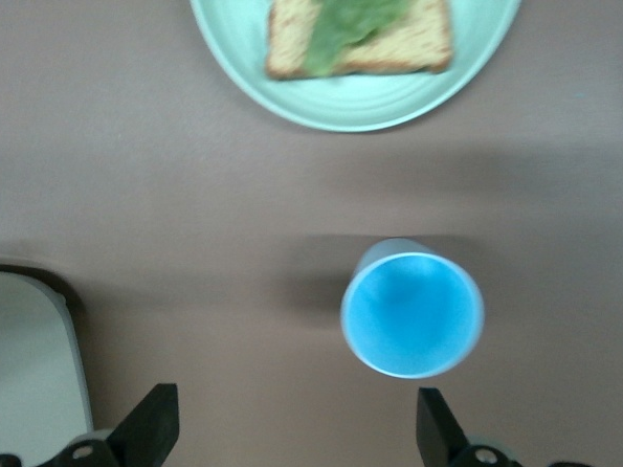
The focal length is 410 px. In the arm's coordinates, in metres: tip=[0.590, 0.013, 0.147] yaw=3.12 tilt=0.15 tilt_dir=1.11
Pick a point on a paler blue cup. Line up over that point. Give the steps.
Paler blue cup: pixel (412, 306)
Going straight down, the gripper lands at: (323, 290)
Error right in the picture ~ 0.067 m
Error up in the picture ~ -0.010 m
Picture right, in the arm's axes = (cos(yaw), sin(yaw)) = (cos(3.12), sin(3.12)) = (-1.000, 0.022)
Picture up, in the arm's axes = (-sin(yaw), cos(yaw)) = (-0.022, -1.000)
Move = error right * picture right + error up * picture up = 0.067 * (-1.000, 0.022) + (-0.010) * (-0.022, -1.000) = (-0.067, 0.011) m
Target = tip + move = (0.590, 0.013) + (-0.067, 0.011) = (0.523, 0.024) m
Distance to move = sqrt((-0.067)**2 + 0.011**2) = 0.068 m
Lined up already (within 0.02 m)? 0.068 >= 0.02, so no
